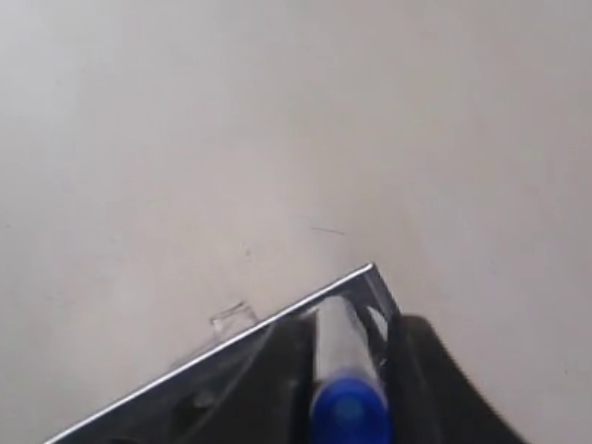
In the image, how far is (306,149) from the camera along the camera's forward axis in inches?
12.90

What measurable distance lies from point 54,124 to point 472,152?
0.188m

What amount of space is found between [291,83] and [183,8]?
0.202 feet

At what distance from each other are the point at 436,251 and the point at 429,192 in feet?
0.092

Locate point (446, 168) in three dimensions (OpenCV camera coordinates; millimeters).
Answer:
(70, -25, 331)

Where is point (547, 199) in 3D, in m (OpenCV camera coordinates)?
(0.118, -0.011, 0.332)

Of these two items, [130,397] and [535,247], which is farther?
[535,247]

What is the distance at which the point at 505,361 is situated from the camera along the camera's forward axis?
0.316m

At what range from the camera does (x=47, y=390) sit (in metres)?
0.299

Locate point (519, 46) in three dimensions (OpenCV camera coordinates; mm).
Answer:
(111, -87, 346)

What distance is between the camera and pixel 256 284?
0.314 m

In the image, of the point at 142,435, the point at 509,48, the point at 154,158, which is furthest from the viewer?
the point at 509,48

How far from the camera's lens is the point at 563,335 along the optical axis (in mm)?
320

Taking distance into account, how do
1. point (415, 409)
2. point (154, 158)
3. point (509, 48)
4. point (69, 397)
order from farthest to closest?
point (509, 48) > point (154, 158) > point (69, 397) > point (415, 409)

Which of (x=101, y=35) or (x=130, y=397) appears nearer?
(x=130, y=397)

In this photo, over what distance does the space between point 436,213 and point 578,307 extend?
0.253 ft

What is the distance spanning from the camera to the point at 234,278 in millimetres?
314

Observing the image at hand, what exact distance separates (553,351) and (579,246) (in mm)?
50

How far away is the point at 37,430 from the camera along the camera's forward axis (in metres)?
0.296

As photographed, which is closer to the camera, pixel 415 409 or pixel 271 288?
pixel 415 409

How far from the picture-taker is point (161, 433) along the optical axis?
216 millimetres

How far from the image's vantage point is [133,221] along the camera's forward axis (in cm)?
31.5

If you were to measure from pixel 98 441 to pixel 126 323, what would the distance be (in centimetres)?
9.5
